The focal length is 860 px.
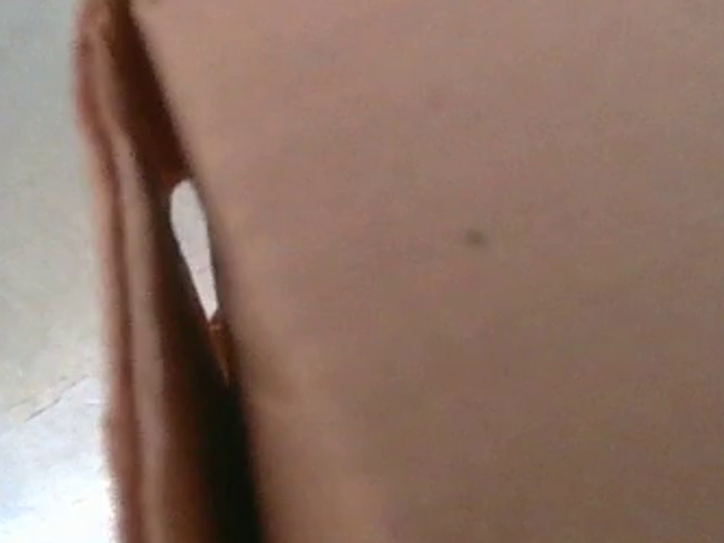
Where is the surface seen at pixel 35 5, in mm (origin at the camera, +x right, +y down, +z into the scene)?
(-68, -56, 177)

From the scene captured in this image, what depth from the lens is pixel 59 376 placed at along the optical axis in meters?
0.20

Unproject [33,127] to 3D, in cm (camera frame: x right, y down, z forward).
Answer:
(-7.1, -3.1, 18.2)

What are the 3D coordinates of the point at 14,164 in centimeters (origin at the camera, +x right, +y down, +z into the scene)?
(-7.6, -2.3, 18.2)

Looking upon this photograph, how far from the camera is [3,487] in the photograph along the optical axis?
19.8 cm

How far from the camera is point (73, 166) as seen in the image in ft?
0.62

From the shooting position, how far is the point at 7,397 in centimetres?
19.3

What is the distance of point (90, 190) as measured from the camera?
19.0 centimetres

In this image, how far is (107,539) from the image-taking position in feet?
0.71

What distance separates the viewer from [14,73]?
0.18 m

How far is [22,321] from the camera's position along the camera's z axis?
0.627 ft

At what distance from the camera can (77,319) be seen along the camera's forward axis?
198 mm
